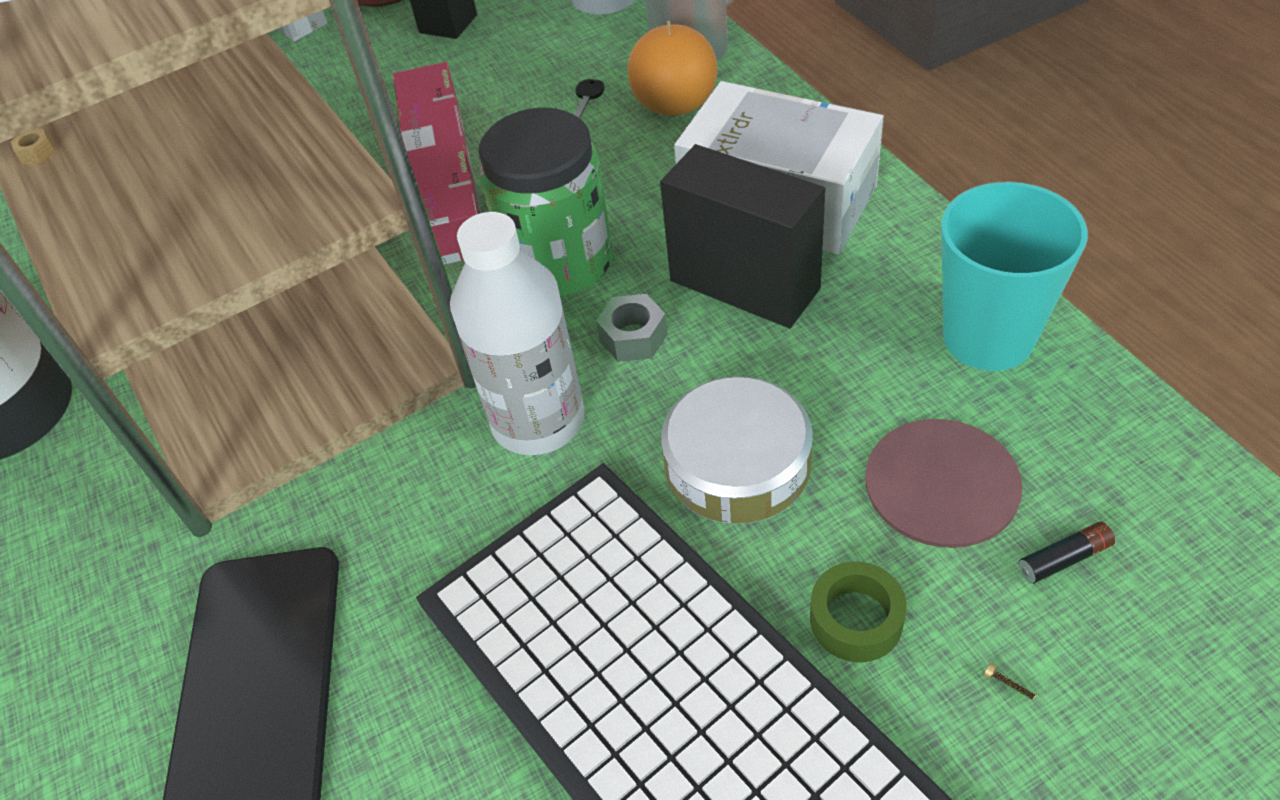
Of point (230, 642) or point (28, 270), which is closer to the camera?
point (230, 642)

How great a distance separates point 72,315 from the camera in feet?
1.791

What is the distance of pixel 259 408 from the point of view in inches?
26.51

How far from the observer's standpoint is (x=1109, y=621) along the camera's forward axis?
546mm

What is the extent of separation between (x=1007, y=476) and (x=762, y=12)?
192.8 centimetres

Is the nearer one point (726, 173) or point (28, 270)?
point (726, 173)

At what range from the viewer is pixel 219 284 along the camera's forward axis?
0.550m

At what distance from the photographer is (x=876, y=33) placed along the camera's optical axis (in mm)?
2226

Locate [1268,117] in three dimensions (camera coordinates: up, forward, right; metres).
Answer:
(0.512, 1.944, 1.139)

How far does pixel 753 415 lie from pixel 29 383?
454mm

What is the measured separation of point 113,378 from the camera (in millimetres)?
723

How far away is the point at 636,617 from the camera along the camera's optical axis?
55.4 cm

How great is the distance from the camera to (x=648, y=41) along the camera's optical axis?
0.805 m

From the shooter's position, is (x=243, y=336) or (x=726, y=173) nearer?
(x=726, y=173)

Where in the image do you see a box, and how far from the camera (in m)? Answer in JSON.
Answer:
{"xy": [744, 233], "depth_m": 0.651}

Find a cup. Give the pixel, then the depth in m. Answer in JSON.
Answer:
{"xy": [1011, 241], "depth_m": 0.647}

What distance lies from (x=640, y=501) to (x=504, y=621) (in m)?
0.101

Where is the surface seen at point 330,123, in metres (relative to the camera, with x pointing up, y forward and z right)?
(0.162, 0.629, -0.181)

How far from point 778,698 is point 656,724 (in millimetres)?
61
